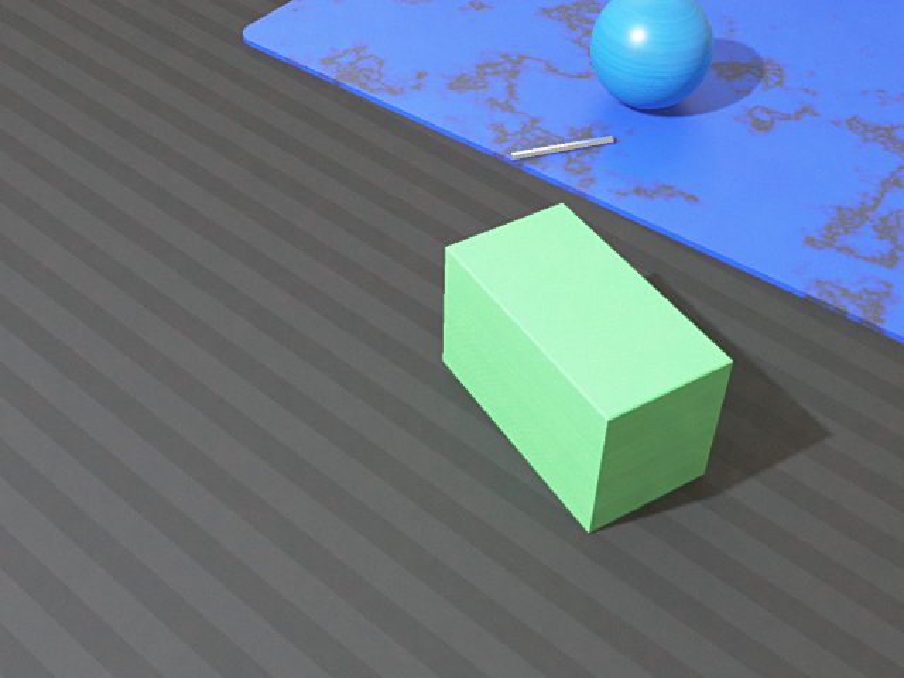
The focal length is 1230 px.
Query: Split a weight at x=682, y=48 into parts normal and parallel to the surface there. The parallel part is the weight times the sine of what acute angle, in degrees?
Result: Around 63°.
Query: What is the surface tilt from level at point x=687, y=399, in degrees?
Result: Around 90°.
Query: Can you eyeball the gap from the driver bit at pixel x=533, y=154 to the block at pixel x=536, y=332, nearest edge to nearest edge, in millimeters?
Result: Around 98 mm.
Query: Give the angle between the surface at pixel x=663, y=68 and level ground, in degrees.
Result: Around 78°.
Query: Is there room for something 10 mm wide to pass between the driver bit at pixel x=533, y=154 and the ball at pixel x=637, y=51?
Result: Yep.
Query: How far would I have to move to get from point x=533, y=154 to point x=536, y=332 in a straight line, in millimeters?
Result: Around 177 mm.
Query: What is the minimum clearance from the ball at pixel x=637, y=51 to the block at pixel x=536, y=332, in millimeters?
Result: Around 132 mm.
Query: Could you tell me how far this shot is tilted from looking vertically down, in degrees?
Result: Around 46°.
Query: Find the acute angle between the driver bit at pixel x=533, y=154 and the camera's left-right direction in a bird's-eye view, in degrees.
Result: Around 18°.
